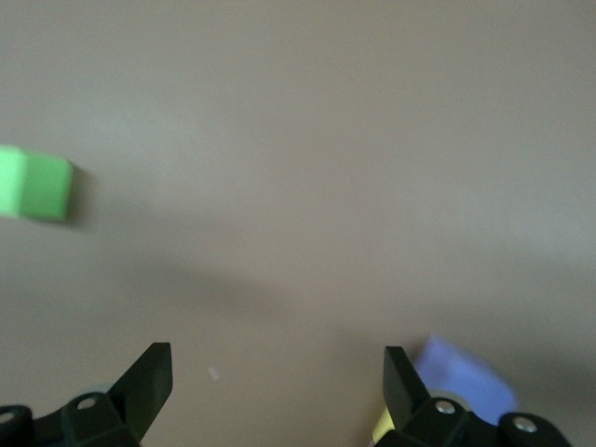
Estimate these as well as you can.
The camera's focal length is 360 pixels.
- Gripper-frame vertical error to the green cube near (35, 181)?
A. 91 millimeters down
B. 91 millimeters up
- B
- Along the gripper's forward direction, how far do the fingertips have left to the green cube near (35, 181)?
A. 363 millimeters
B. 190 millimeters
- B
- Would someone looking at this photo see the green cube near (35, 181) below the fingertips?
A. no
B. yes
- A
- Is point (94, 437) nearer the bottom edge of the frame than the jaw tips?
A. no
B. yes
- B
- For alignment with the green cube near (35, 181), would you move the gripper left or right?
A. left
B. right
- A
